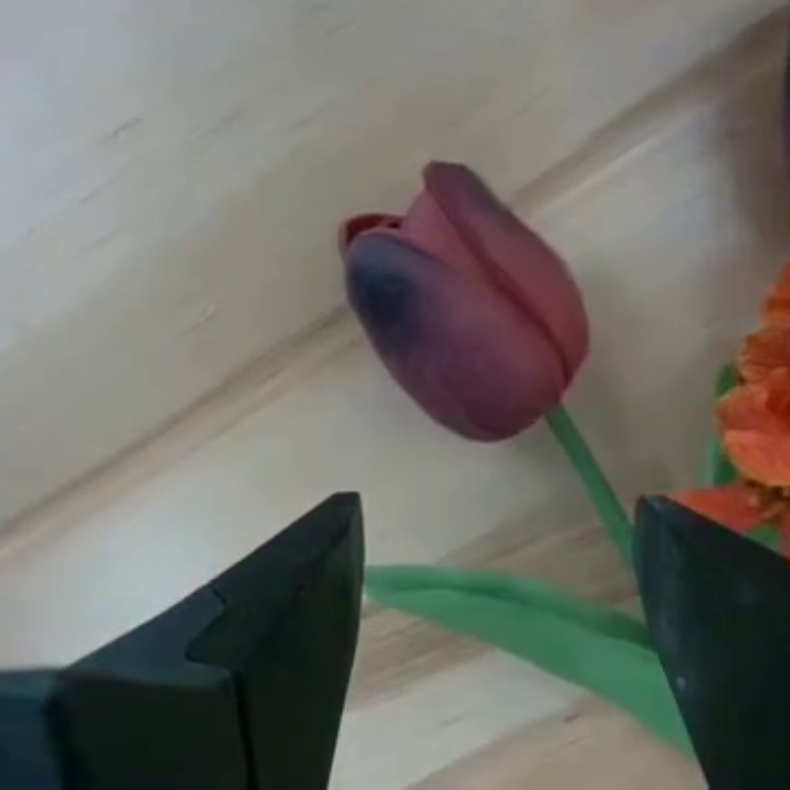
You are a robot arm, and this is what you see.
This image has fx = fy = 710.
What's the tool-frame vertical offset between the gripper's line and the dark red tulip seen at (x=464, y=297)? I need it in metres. up by 0.032 metres
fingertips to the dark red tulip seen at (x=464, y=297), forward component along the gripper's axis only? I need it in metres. around 0.014 metres
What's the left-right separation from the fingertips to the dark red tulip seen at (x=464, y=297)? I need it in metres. left by 0.006 metres
